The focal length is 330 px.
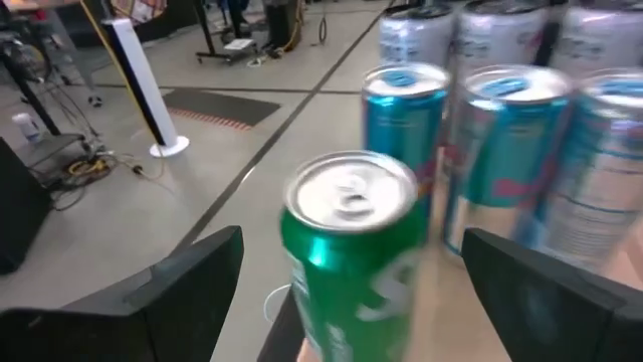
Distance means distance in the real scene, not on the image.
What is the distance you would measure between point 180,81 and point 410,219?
12.854ft

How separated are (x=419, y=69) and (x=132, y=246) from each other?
6.054 feet

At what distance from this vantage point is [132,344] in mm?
54

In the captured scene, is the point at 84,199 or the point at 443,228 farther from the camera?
the point at 84,199

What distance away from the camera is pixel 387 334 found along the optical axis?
0.157 metres

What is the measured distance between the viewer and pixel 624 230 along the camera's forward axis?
0.180 meters

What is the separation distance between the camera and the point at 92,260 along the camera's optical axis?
5.312 feet

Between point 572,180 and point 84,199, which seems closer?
point 572,180

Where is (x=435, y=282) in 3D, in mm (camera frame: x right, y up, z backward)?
(81, -71, -236)

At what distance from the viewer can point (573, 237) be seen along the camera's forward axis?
0.631 ft

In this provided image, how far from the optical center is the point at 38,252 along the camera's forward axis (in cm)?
170.5

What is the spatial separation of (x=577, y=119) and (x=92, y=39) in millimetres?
4329

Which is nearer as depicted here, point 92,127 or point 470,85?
point 470,85

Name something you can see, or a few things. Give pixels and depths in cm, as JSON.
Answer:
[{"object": "can", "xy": [354, 250], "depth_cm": 12.3}]

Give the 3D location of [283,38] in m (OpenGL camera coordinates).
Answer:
(-0.510, 1.825, -4.072)

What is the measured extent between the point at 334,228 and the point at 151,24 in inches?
218.96

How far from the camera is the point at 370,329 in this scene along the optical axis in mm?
150

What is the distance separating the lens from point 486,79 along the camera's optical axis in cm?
18.0
